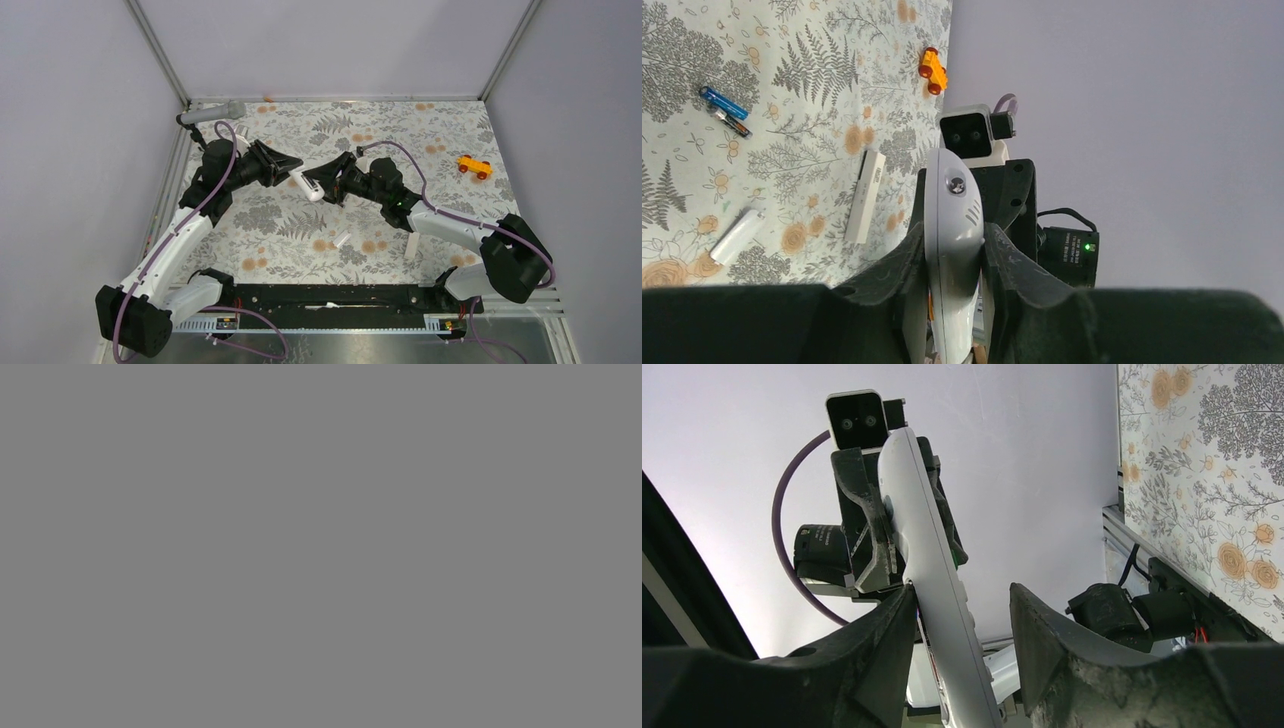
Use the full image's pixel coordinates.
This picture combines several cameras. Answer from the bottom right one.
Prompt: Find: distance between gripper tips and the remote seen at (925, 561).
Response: 3 cm

